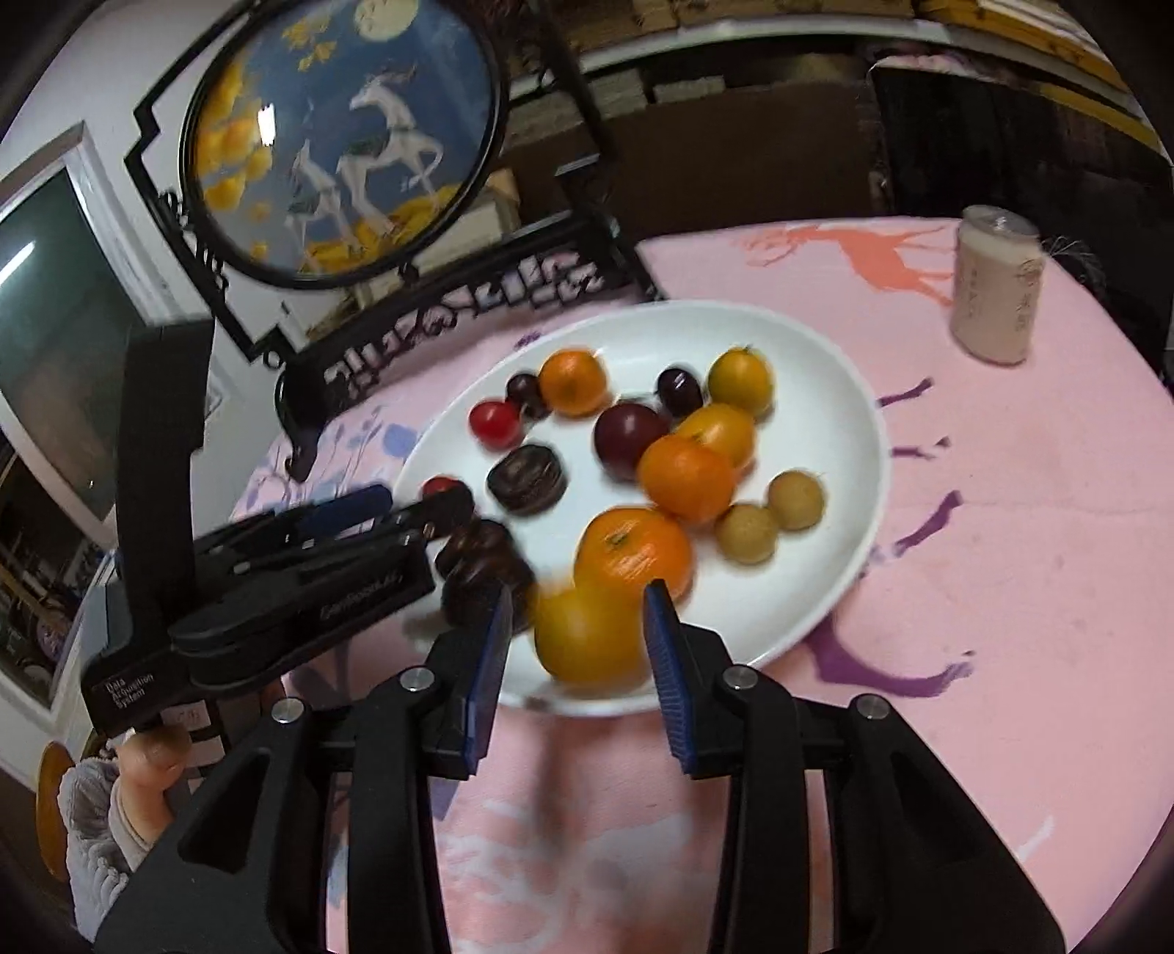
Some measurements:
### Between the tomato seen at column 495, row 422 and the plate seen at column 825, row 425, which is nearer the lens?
The plate.

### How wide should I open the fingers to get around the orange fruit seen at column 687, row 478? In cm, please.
About 3.7 cm.

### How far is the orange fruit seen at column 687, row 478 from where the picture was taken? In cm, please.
About 16.0 cm.

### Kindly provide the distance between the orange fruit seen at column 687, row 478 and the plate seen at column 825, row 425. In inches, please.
About 3.6 in.

